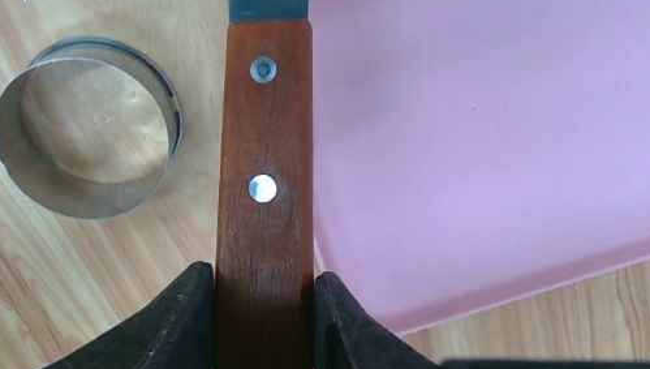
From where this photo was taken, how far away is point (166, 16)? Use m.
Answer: Its depth is about 0.230m.
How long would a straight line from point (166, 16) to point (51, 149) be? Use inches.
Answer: That's roughly 3.1in.
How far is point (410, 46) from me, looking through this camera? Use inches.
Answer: It's 9.9in away.
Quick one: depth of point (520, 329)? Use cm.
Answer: Depth: 32.9cm.
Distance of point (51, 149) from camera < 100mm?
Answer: No.
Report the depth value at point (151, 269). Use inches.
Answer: Approximately 10.8in.
